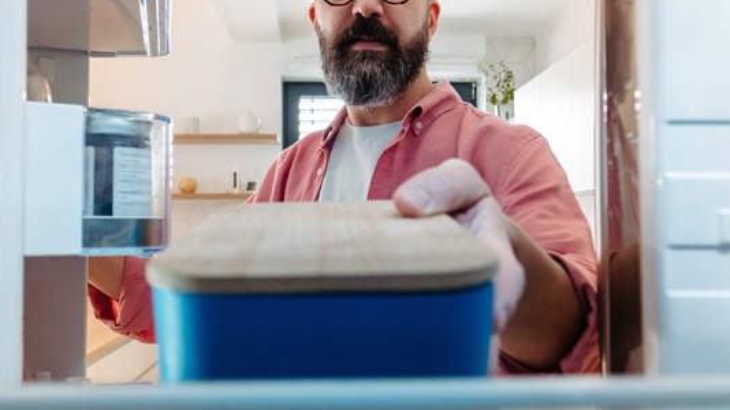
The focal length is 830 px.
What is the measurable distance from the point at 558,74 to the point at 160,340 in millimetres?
3298

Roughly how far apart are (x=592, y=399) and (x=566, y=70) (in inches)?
127

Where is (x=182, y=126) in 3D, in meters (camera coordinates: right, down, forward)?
(-0.94, -0.40, 4.22)

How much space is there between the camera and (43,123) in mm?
569

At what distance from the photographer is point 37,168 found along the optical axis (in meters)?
0.57

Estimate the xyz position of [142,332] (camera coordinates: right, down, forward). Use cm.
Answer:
(-26, 15, 98)

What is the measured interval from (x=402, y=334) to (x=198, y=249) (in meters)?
0.09

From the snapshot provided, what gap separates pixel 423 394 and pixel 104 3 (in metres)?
0.66

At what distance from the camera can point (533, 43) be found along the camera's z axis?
15.0 ft

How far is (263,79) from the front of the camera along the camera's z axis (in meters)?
4.36

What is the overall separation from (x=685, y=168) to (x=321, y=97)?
13.3 feet

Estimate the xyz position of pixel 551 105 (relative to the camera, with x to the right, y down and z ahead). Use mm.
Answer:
(800, -426, 3581)

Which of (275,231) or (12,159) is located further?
(12,159)

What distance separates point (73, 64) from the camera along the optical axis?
90 cm

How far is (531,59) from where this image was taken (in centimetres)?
458

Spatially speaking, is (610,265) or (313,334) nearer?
(313,334)

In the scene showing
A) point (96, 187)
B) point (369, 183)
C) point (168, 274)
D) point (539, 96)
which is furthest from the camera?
point (539, 96)

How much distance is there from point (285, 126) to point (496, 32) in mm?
1254

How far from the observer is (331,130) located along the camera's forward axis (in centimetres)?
136

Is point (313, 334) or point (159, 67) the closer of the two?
point (313, 334)

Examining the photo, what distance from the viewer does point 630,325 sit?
1.86 ft

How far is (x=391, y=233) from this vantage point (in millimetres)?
355

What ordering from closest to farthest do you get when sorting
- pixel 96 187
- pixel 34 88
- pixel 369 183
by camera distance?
1. pixel 96 187
2. pixel 34 88
3. pixel 369 183
